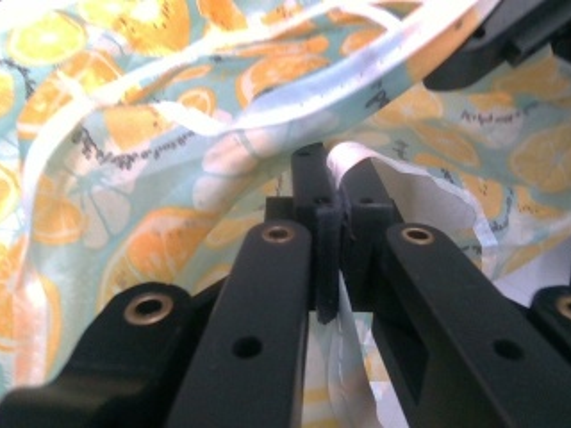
<question>Work out how far the strap at <355, 157> is from the camera's viewpoint. [centimeters] Return JSON.</question>
<answer>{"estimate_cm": 9.8}</answer>
<question>Estimate the distance between the camera and the spot at <532, 41>. [centimeters] Return JSON.</question>
<answer>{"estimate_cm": 9.8}</answer>
<question>What's the distance from my viewpoint to the spot at <395, 366> (centimeters)? Return JSON.</question>
<answer>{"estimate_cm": 7.3}</answer>
<question>So is the spot at <354, 70> further from the camera than 20 centimeters, would you say? Return JSON.</question>
<answer>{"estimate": false}</answer>
